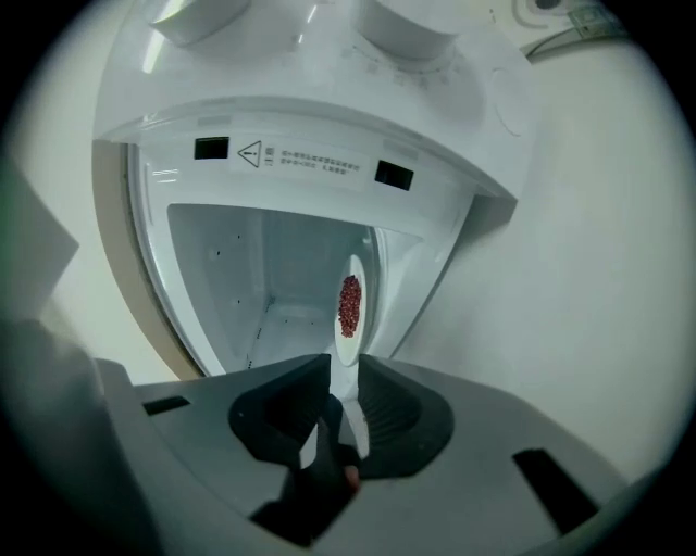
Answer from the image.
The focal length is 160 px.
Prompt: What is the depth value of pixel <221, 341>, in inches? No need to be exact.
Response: 7 in

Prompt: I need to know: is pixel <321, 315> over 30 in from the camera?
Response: No

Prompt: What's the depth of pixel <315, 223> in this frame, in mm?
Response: 330 mm

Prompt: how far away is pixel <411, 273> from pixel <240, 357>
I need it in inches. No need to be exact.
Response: 11 in

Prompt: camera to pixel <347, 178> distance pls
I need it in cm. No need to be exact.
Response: 8 cm

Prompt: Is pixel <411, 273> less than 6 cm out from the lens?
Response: No

